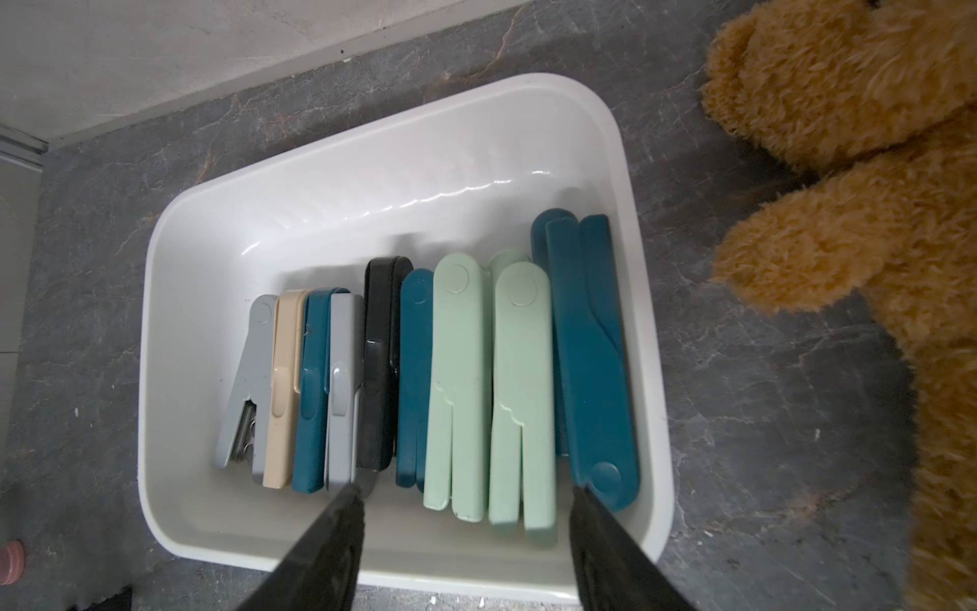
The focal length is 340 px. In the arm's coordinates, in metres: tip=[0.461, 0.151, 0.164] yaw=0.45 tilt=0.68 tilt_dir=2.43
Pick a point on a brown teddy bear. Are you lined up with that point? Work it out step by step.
Brown teddy bear: pixel (845, 158)
Spot straight below the gripper: (526, 434)
Offset right in the picture ~ 0.153 m
Offset up in the picture ~ 0.127 m
Picture right, in the arm's axes = (cos(yaw), sin(yaw)) = (cos(0.45), sin(0.45)) = (0.900, 0.435)
Picture up, in the arm's axes = (-sin(yaw), cos(yaw)) = (-0.435, 0.900)
Move = offset right * picture right + offset up * picture up = 0.153 * (0.900, 0.435) + 0.127 * (-0.435, 0.900) = (0.082, 0.181) m
Target = tip + move = (0.461, 0.151) + (0.082, 0.181) = (0.543, 0.332) m
Length of the move = sqrt(0.082**2 + 0.181**2) = 0.199 m
Lined up (within 0.02 m)? 0.199 >= 0.02, so no
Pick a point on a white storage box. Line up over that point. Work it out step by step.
White storage box: pixel (371, 174)
Spot straight below the gripper: (526, 434)
Offset right in the picture ~ -0.106 m
Offset up in the picture ~ 0.157 m
Picture right, in the arm's axes = (cos(yaw), sin(yaw)) = (cos(0.45), sin(0.45)) = (0.900, 0.435)
Picture up, in the arm's axes = (-sin(yaw), cos(yaw)) = (-0.435, 0.900)
Move = offset right * picture right + offset up * picture up = -0.106 * (0.900, 0.435) + 0.157 * (-0.435, 0.900) = (-0.164, 0.095) m
Target = tip + move = (0.461, 0.151) + (-0.164, 0.095) = (0.297, 0.246) m
Length of the move = sqrt((-0.164)**2 + 0.095**2) = 0.190 m
Lined up already (within 0.02 m)? 0.190 >= 0.02, so no
